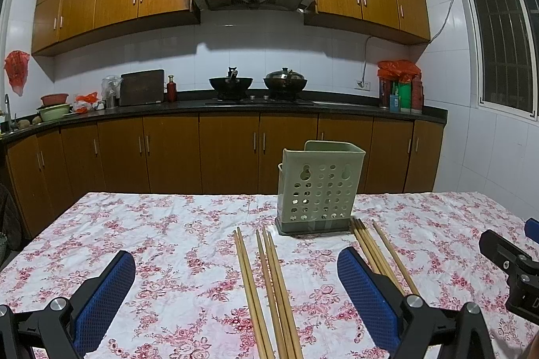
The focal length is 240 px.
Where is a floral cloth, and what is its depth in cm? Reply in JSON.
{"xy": [177, 358], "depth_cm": 18.4}
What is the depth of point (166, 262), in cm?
32.8
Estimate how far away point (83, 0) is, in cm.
132.4
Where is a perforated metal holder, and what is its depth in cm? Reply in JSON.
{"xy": [319, 178], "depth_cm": 36.1}
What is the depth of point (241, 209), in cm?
48.3
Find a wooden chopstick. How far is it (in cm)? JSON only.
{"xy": [387, 242], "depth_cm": 35.2}
